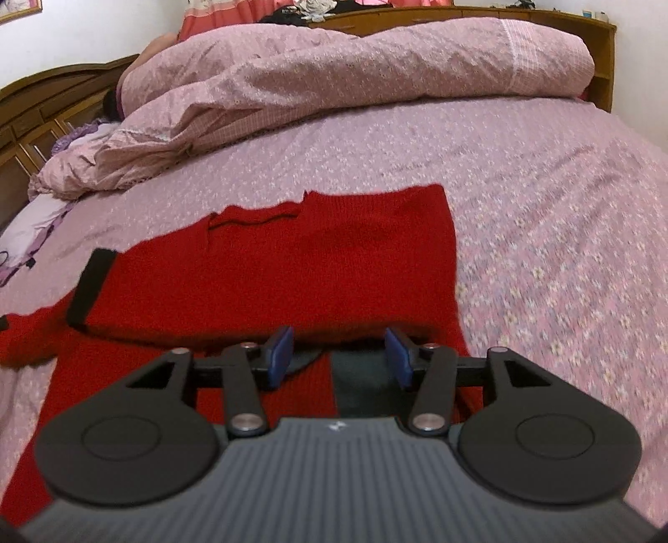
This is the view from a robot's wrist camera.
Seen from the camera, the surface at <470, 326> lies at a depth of 20.4 cm.
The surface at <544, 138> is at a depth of 39.4 cm.
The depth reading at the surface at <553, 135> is 40.0 cm.
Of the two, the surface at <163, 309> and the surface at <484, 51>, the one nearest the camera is the surface at <163, 309>.
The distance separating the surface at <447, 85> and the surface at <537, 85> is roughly 23.7 cm.
